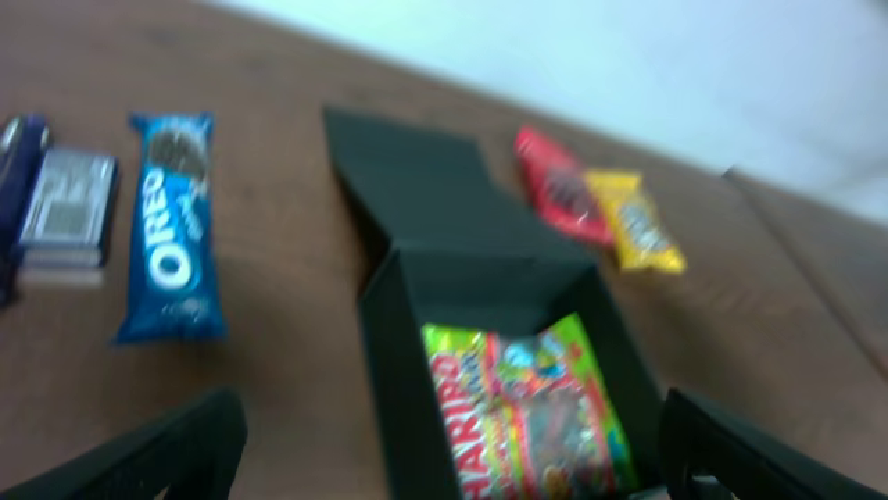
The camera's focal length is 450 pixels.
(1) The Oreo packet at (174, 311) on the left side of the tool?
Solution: Yes
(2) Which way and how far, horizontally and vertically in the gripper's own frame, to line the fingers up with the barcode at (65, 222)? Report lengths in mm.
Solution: Left: 225 mm, down: 29 mm
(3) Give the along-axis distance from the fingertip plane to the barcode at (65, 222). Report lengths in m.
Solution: Roughly 0.172 m
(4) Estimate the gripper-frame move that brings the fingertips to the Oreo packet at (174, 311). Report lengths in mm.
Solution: Left: 155 mm, down: 71 mm, forward: 141 mm
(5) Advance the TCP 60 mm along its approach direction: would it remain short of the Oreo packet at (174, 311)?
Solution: Yes
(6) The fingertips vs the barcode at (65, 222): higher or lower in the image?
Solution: Lower
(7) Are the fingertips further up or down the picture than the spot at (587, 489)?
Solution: Up
